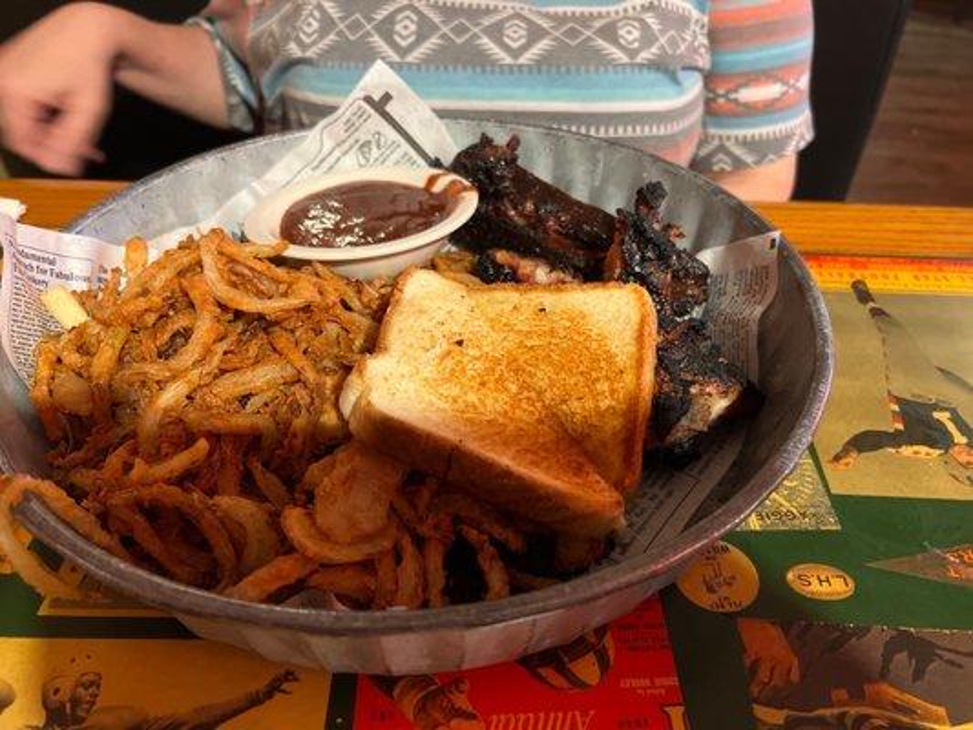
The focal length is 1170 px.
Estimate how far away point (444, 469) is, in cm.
44.6
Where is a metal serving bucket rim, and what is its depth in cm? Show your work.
Position in the image: (466, 612)
Endpoints: (66, 557), (816, 420)
Apparent size = √((816 − 66)² + (557 − 420)²) = 762 px
Physical size ≈ 24.6 cm
Depth = focal length × physical size / apparent size = 1170 × 24.6 / 762 = 37.8 cm
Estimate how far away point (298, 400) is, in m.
0.489
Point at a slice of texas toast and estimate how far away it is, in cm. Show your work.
Position in the image: (513, 395)
Endpoints: (356, 365), (645, 424)
Apparent size = √((645 − 356)² + (424 − 365)²) = 295 px
Physical size ≈ 11.9 cm
Depth = focal length × physical size / apparent size = 1170 × 11.9 / 295 = 47.2 cm
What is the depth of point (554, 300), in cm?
51.4
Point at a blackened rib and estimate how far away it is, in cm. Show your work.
Position in the image: (681, 336)
Endpoints: (641, 190), (692, 453)
Apparent size = √((692 − 641)² + (453 − 190)²) = 268 px
Physical size ≈ 11.6 cm
Depth = focal length × physical size / apparent size = 1170 × 11.6 / 268 = 50.6 cm
